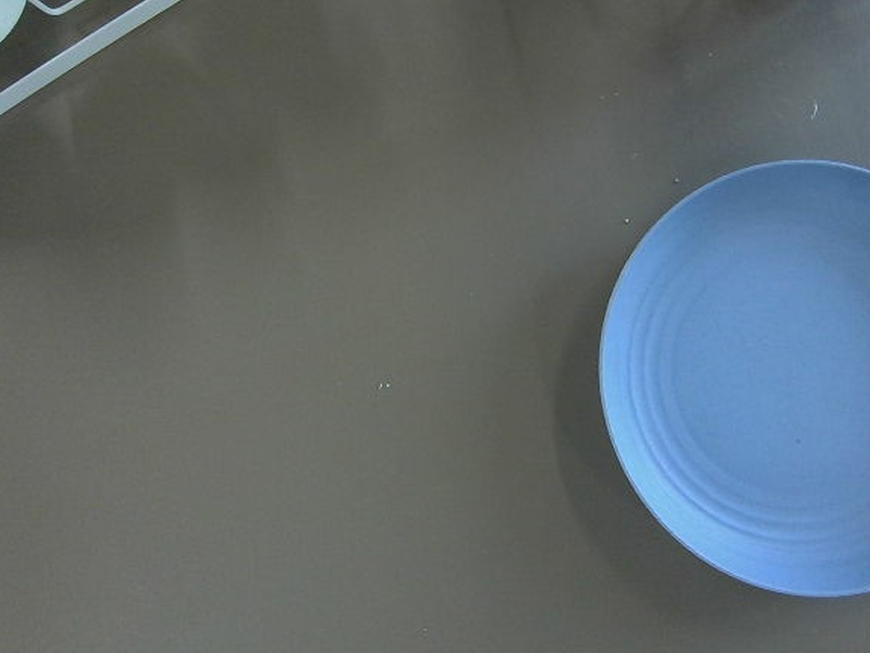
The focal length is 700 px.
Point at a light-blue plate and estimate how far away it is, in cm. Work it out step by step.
Pixel: (793, 381)
Edge pixels: (779, 162), (779, 591)
Apparent size = 591 - 162 = 429 px
True size ≈ 22.5 cm
Distance from the camera = focal length × true size / apparent size = 700 × 22.5 / 429 = 36.7 cm
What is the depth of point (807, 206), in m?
0.396
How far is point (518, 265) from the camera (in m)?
0.397
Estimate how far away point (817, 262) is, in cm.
39.9
